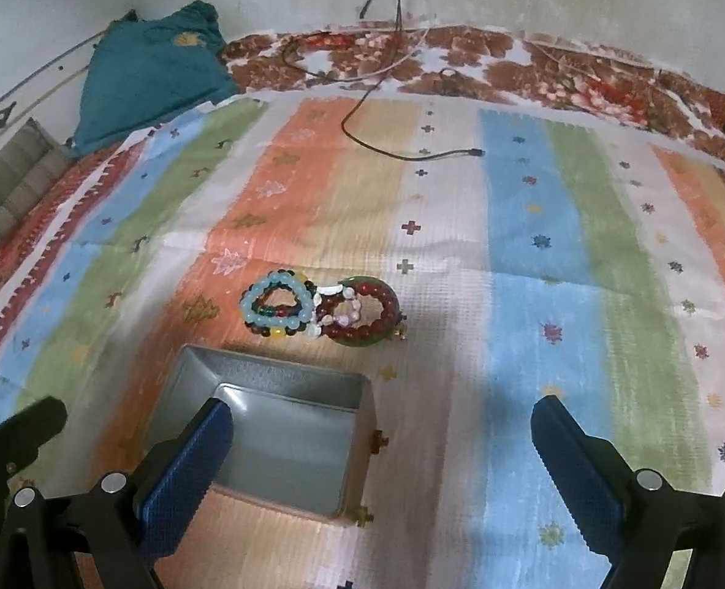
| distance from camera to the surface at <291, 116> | 59.4 centimetres. |
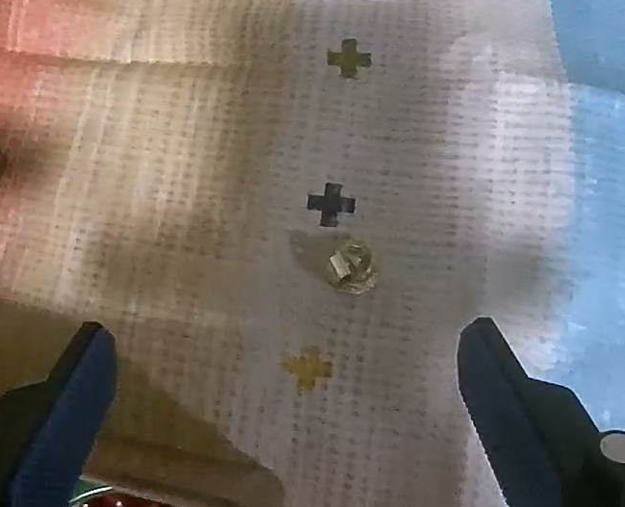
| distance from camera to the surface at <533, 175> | 19.7 centimetres. |
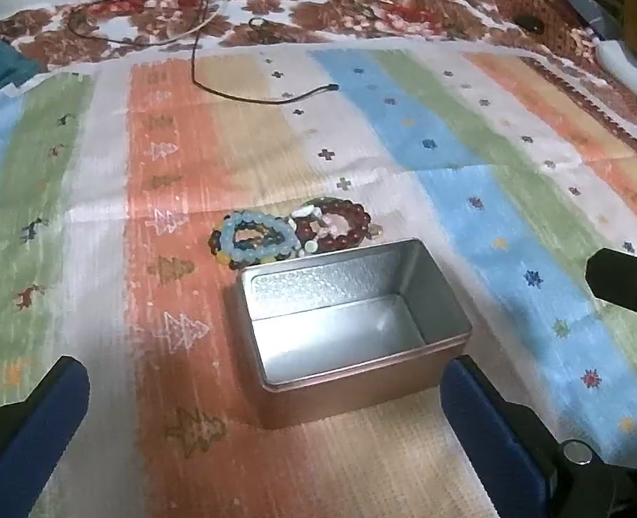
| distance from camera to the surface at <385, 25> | 86.4 centimetres. |
